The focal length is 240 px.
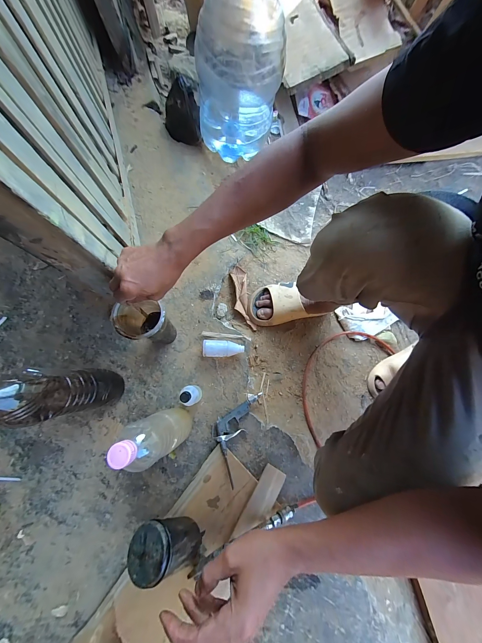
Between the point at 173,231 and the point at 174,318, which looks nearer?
the point at 173,231

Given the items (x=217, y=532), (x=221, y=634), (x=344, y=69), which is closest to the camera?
(x=221, y=634)

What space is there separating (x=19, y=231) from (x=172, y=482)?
0.541m

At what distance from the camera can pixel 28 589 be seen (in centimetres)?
48.7

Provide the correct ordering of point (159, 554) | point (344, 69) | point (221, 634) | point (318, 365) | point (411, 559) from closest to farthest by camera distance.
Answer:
point (221, 634) → point (411, 559) → point (159, 554) → point (318, 365) → point (344, 69)

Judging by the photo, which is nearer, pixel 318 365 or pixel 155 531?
pixel 155 531

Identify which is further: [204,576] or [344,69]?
[344,69]

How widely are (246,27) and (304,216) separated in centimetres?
46.1

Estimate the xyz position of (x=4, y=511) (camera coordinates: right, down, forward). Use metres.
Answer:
(-0.507, 0.406, 0.520)

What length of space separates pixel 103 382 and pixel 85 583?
0.403 meters

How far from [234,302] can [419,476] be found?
528 millimetres

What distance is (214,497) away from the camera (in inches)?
20.56

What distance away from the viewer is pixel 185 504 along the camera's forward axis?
51.8cm

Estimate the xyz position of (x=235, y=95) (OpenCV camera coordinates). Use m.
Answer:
(-0.015, -0.679, 0.721)

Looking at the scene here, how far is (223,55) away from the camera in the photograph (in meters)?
0.616

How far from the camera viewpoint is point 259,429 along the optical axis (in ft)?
1.861

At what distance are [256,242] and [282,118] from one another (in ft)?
1.798

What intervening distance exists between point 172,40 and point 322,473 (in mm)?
1622

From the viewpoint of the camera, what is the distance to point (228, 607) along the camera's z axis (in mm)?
263

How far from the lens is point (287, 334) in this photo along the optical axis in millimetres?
689

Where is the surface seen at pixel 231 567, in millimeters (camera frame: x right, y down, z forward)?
(-11, 288, 282)

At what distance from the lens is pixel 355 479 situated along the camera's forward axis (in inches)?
13.72

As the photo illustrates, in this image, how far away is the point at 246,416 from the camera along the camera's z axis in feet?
1.879
